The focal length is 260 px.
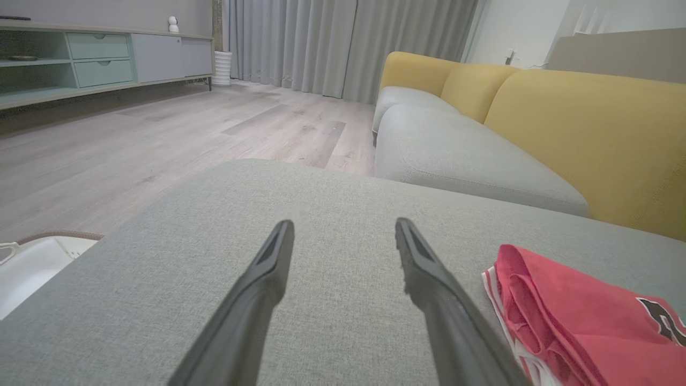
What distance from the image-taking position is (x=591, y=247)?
0.370m

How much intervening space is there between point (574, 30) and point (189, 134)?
2.426 m

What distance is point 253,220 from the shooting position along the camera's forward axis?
1.054 feet

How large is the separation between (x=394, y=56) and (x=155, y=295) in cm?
305.1

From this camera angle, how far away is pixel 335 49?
3.495m

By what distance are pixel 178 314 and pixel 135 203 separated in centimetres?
93.5

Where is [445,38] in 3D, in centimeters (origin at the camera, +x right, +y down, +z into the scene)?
(131.4, -213.1, 329.7)

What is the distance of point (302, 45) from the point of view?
3525mm

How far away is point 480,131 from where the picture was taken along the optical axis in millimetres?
1126

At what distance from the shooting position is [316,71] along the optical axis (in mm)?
3658

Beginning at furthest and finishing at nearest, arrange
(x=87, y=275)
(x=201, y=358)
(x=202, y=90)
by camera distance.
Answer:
(x=202, y=90), (x=87, y=275), (x=201, y=358)

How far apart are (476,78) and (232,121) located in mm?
1789

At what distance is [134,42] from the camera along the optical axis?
68.54 inches

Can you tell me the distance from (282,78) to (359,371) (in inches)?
163.37

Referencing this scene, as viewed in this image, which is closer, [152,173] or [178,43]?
[152,173]

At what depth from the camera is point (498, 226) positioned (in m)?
0.382

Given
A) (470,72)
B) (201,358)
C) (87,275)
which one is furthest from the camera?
(470,72)

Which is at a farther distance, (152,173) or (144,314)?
(152,173)

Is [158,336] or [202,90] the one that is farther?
[202,90]

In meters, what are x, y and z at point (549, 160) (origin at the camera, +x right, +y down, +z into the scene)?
(0.772, -0.164, 0.952)

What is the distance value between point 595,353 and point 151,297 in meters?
0.348

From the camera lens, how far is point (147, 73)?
1925 mm

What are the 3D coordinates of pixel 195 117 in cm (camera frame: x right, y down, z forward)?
(-107.9, -63.3, 188.9)
